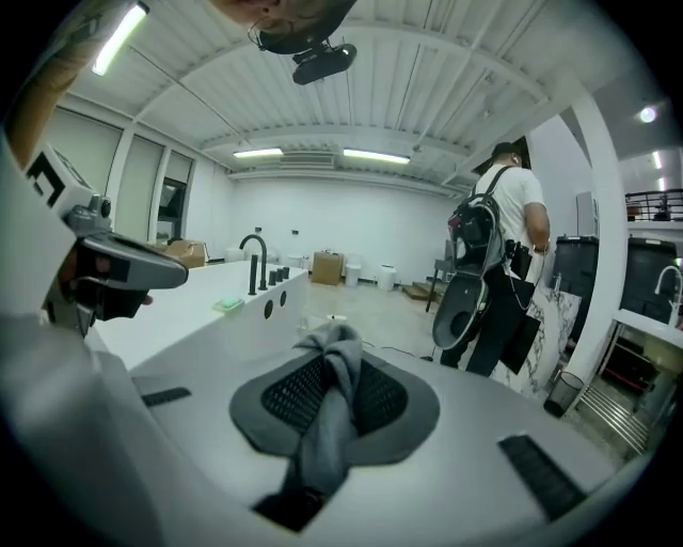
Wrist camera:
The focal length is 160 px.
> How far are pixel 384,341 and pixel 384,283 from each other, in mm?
2128 mm.
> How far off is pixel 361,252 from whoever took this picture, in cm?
392.1 cm.
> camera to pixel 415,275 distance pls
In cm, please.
385.5 cm.
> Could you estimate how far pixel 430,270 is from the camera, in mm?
3808 mm.
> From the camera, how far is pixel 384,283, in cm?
347.6 cm.
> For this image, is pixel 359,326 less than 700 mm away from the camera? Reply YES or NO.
NO.
